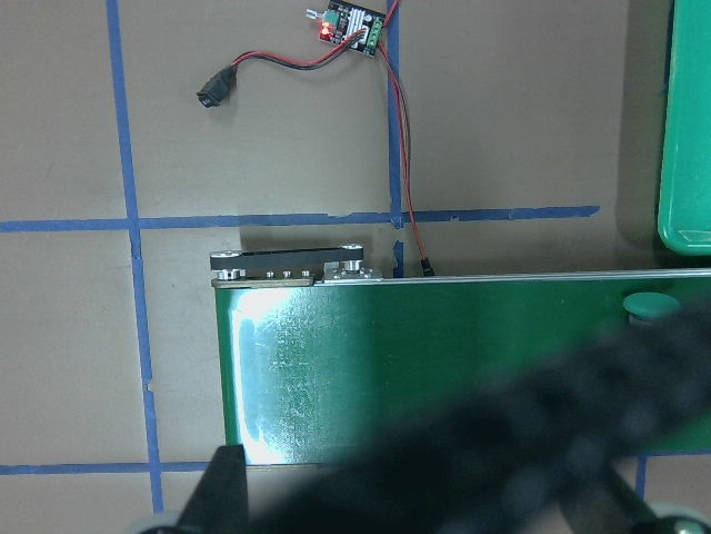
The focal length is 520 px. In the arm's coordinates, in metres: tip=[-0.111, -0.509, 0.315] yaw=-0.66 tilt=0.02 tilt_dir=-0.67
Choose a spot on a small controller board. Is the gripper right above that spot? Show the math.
Small controller board: pixel (344, 17)
Spot straight below the gripper: (370, 305)
Gap right in the image ≈ -0.016 m
Gap up in the image ≈ 0.239 m
Image right, in the arm's axes = (cos(yaw), sin(yaw)) = (cos(-0.66), sin(-0.66)) = (0.790, -0.613)
Image up, in the arm's axes = (-sin(yaw), cos(yaw)) = (0.613, 0.790)
Move = gap right · image right + gap up · image up = -0.016 · (0.790, -0.613) + 0.239 · (0.613, 0.790) = (0.134, 0.199) m
Goal = tip + move = (-0.111, -0.509) + (0.134, 0.199) = (0.023, -0.310) m
Length of the move = √(0.134² + 0.199²) = 0.240 m
Lined up (within 0.02 m)? 0.240 ≥ 0.02, so no
